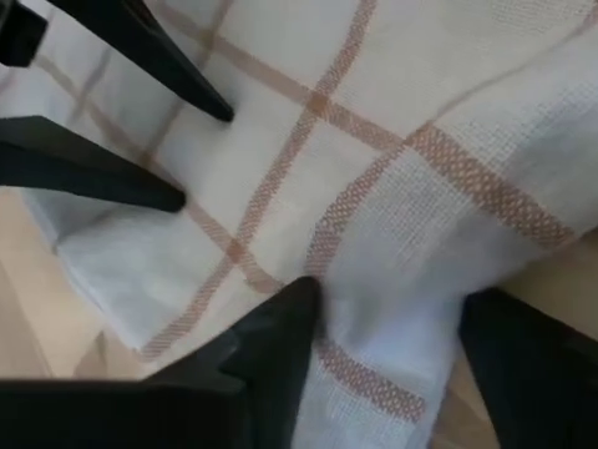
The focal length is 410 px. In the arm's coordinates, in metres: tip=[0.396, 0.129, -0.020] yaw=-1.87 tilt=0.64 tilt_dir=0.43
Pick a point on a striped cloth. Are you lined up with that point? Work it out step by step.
Striped cloth: at (454, 126)
Spot straight below the gripper: (395, 295)
Offset right in the picture ~ 0.019 m
Offset up in the picture ~ 0.040 m
Picture right, in the arm's axes = (cos(yaw), sin(yaw)) = (cos(-1.87), sin(-1.87)) = (-0.295, -0.956)
Picture up, in the arm's axes = (-sin(yaw), cos(yaw)) = (0.956, -0.295)
Move = offset right * picture right + offset up * picture up = 0.019 * (-0.295, -0.956) + 0.040 * (0.956, -0.295) = (0.033, -0.030) m
New position = tip + move = (0.396, 0.129) + (0.033, -0.030) = (0.429, 0.099) m
Distance to move = sqrt(0.033**2 + (-0.030)**2) = 0.045 m
Lined up (within 0.02 m)? 0.045 >= 0.02, so no
